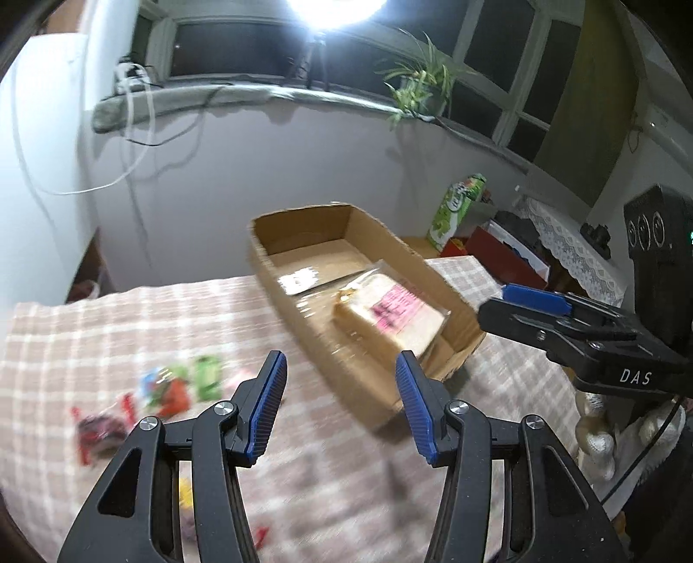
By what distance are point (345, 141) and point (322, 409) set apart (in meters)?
0.604

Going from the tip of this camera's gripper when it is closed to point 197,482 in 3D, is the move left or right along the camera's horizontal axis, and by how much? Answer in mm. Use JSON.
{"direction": "left", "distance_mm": 35}

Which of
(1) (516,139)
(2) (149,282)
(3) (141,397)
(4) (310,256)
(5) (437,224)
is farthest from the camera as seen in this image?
(1) (516,139)

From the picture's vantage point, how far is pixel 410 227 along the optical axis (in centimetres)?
90.7

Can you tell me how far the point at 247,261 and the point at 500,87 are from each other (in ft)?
6.509

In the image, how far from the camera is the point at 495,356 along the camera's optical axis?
0.305 meters

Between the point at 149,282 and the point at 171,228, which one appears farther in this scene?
the point at 149,282

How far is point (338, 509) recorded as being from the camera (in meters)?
0.153

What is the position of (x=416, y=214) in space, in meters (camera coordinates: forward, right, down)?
(0.871, 0.259, -0.255)

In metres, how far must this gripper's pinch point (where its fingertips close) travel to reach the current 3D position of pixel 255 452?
0.071

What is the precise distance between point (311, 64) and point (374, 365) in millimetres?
651

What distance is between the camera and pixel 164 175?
18.53 inches

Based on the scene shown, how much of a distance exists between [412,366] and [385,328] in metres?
0.147

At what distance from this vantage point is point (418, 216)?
2.890 feet

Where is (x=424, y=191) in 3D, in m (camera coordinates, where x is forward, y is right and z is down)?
(0.804, 0.269, -0.317)

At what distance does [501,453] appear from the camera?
0.059 m

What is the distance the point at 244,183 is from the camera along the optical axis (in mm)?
575

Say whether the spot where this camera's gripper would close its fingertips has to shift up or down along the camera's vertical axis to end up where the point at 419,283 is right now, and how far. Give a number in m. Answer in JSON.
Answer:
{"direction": "up", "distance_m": 0.040}

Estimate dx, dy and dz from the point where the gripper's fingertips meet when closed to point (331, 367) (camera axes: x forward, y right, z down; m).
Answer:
(0.075, -0.008, 0.028)

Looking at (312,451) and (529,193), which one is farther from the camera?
(529,193)

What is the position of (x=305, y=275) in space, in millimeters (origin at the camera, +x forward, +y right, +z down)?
(320, -44, -15)

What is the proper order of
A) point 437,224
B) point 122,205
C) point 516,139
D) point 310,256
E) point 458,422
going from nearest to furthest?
point 458,422
point 310,256
point 122,205
point 437,224
point 516,139

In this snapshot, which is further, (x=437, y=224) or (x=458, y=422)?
(x=437, y=224)

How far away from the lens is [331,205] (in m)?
0.347

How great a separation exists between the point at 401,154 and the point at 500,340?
57.2 centimetres

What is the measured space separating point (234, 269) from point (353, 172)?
0.438 meters

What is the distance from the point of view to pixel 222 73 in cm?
82.2
